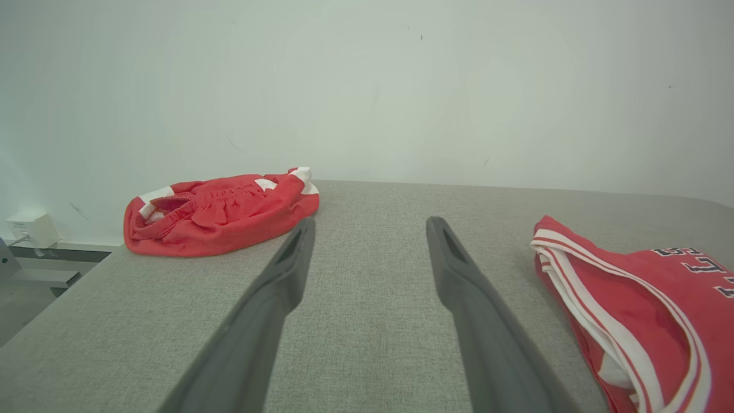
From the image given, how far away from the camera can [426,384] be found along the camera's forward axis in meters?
0.196

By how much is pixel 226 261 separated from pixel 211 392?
277 mm

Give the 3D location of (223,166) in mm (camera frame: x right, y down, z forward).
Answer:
(-349, -125, 661)

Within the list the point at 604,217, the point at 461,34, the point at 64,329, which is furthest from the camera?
the point at 461,34

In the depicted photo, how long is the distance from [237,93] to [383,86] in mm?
314

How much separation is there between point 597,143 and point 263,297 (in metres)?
0.815

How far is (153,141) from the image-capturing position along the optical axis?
2.094ft

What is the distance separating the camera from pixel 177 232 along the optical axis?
30.4 cm

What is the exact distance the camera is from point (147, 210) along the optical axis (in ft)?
1.146

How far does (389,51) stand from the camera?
1.822 feet

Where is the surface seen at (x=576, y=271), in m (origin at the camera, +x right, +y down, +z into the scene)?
(0.188, 0.049, 0.248)

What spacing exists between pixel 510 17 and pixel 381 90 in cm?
28.3

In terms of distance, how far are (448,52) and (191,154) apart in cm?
61.9

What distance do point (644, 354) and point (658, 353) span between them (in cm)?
1.1

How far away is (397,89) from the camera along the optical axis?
586 millimetres

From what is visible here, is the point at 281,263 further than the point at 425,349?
No

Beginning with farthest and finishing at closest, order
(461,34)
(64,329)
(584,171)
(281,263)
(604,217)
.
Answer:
(584,171), (461,34), (604,217), (64,329), (281,263)

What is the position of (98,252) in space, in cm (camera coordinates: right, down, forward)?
(-77.7, 9.8, 75.9)

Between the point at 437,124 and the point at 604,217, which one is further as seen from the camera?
the point at 437,124

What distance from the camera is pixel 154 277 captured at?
0.283 meters

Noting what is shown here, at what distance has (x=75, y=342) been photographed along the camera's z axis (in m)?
0.217

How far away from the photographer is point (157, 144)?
64.1 centimetres

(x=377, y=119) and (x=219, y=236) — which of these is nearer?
(x=219, y=236)
